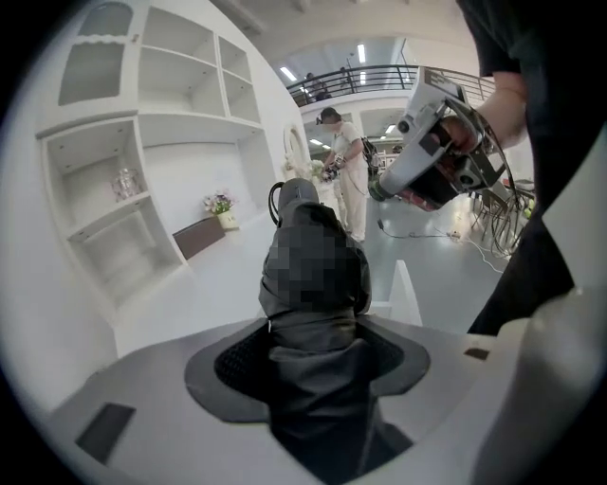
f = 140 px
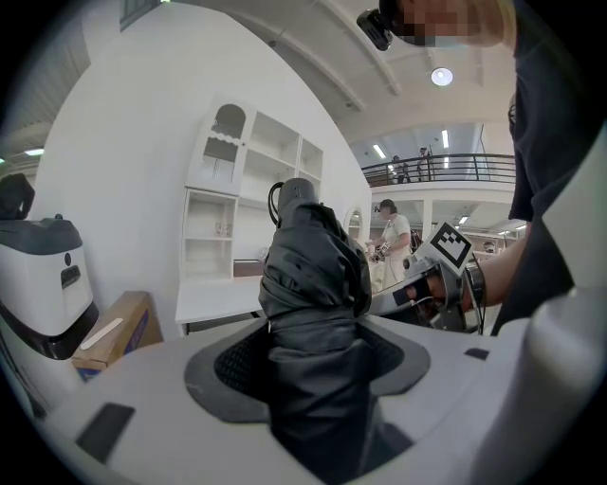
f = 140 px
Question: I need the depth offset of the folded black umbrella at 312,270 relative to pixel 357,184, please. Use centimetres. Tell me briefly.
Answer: Approximately -207 cm.

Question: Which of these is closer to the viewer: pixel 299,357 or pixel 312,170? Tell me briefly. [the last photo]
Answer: It looks like pixel 299,357 is nearer.

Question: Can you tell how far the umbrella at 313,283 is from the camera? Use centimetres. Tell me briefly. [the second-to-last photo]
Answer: The umbrella at 313,283 sits about 9 cm away.

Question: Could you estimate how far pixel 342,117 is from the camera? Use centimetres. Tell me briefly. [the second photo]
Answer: Close to 455 cm.

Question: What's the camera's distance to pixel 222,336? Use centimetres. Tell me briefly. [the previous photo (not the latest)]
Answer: 7 cm, roughly.

